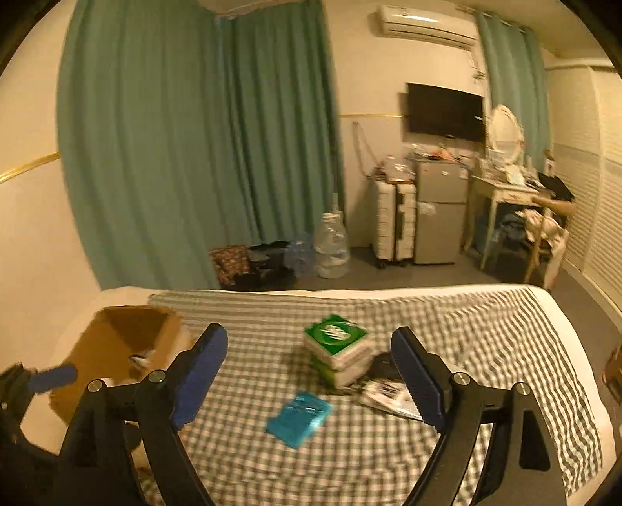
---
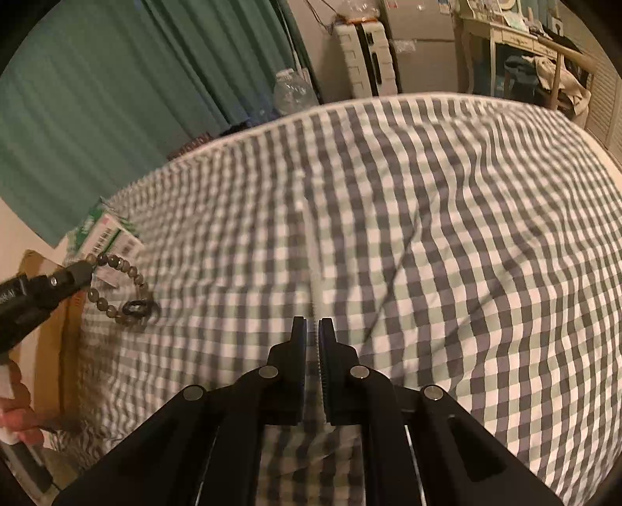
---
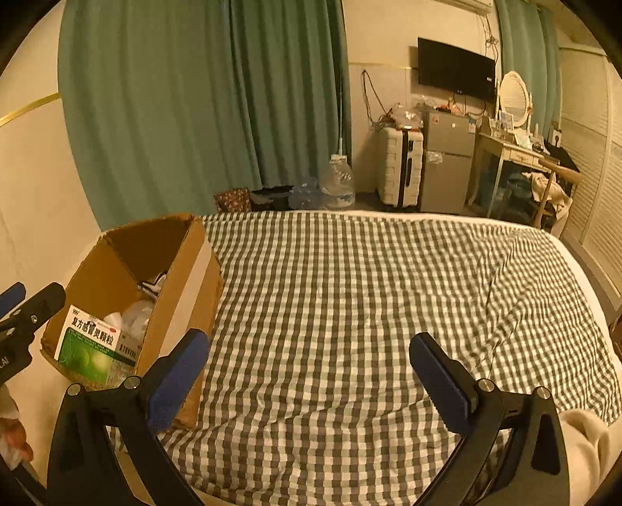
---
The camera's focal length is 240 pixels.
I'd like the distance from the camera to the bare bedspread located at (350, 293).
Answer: About 37.1 cm.
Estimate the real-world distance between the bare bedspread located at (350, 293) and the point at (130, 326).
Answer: Close to 33.5 cm.
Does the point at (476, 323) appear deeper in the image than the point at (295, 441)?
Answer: Yes
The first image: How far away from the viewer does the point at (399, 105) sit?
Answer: Approximately 155.3 cm.
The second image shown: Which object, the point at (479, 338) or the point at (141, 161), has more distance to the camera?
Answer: That would be the point at (141, 161).
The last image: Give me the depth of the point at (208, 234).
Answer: It's roughly 51.0 cm from the lens.
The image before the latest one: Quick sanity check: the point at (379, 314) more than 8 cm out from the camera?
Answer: Yes
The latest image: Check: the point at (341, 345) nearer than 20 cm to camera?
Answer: No
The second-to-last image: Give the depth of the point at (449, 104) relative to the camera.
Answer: 19.4 cm.
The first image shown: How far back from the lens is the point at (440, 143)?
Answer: Around 159.6 cm.
